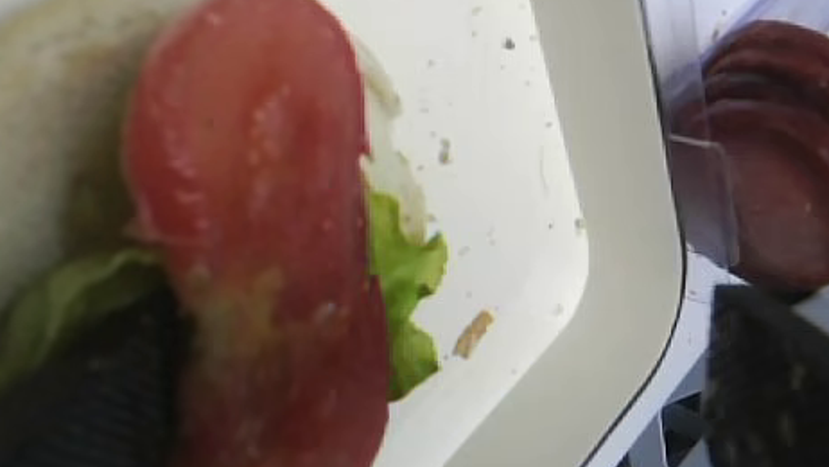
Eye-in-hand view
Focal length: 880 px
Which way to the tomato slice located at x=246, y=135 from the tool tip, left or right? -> I'd say left.
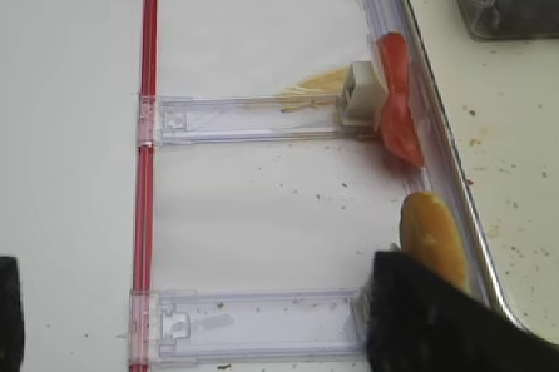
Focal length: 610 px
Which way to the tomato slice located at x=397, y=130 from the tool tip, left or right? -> I'd say right.
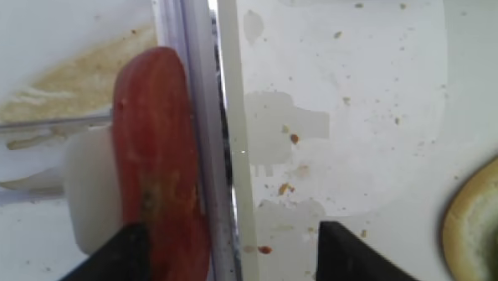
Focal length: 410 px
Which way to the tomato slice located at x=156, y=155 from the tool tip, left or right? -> I'd say left.
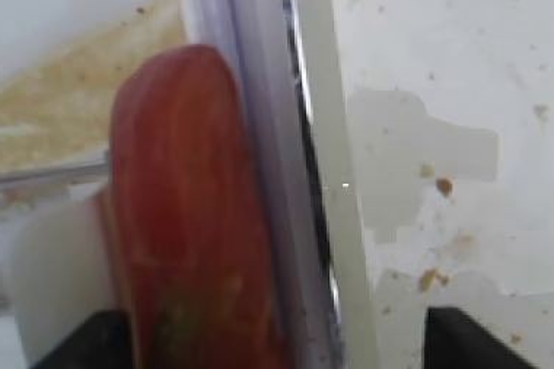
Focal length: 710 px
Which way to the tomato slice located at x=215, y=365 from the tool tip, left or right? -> I'd say left.
